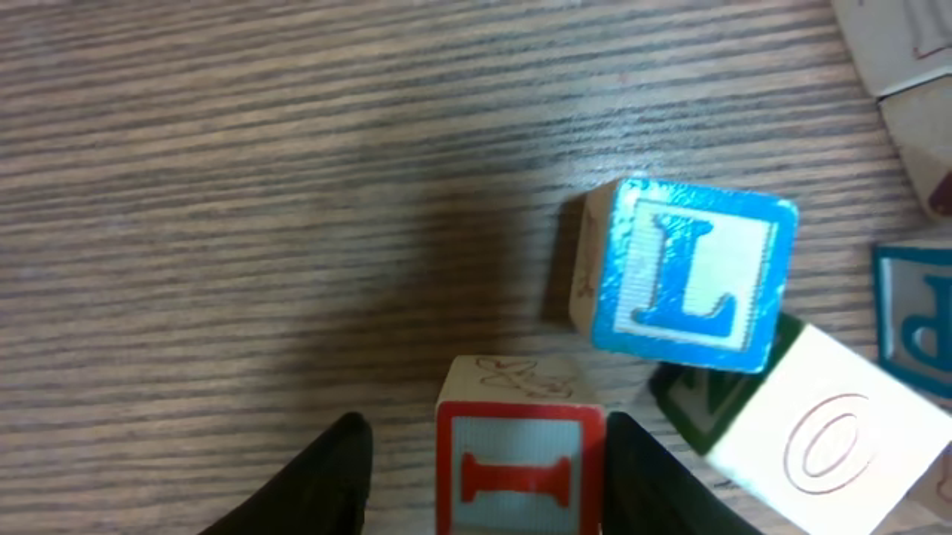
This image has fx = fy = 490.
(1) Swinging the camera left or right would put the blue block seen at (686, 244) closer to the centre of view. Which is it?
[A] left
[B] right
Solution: [B]
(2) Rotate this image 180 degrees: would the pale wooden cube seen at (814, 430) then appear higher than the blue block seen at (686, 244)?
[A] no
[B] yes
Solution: [B]
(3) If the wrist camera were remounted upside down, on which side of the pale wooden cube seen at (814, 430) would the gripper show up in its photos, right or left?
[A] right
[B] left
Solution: [A]
